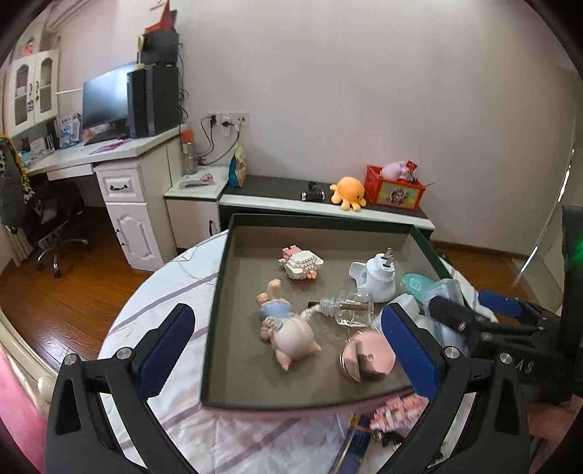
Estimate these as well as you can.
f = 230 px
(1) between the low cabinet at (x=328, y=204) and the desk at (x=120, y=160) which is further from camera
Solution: Probably the low cabinet.
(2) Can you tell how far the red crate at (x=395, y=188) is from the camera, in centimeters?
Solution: 112.4cm.
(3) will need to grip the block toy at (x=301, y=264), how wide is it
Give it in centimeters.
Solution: Maybe 5.0cm.
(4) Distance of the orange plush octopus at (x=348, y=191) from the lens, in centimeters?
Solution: It's roughly 107.3cm from the lens.
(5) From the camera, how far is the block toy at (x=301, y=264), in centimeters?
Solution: Roughly 26.9cm.
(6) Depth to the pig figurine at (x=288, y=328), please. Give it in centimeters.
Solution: Looks like 18.5cm.
